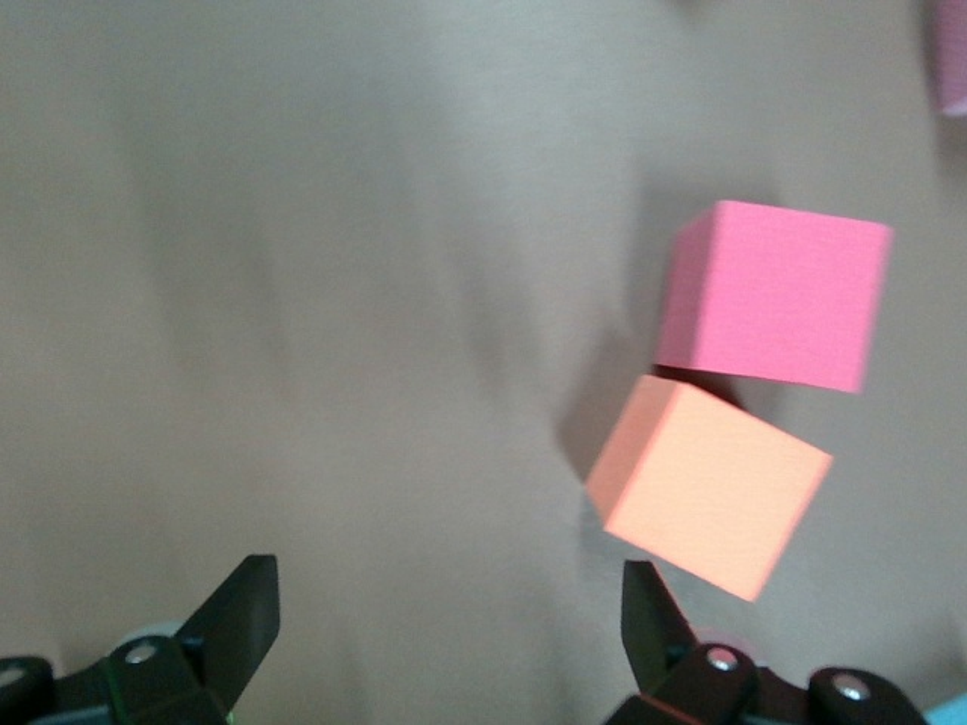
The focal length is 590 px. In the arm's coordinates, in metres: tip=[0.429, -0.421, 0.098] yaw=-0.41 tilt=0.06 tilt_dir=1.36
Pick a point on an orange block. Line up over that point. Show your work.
Orange block: at (707, 488)
Going straight down, the gripper lands at: (469, 497)
Offset right in the image ≈ 0.087 m
Offset up in the image ≈ 0.017 m
Image right, in the arm's axes = (cos(yaw), sin(yaw)) = (cos(-0.41), sin(-0.41)) = (0.917, -0.399)
Image up, in the arm's axes = (-sin(yaw), cos(yaw)) = (0.399, 0.917)
Move = offset right × image right + offset up × image up = 0.087 × (0.917, -0.399) + 0.017 × (0.399, 0.917) = (0.087, -0.019) m
Goal = tip + move = (0.429, -0.421) + (0.087, -0.019) = (0.516, -0.440) m
Distance to move = √(0.087² + (-0.019)²) = 0.089 m
Lined up before the move (within 0.02 m)? 0.089 ≥ 0.02, so no
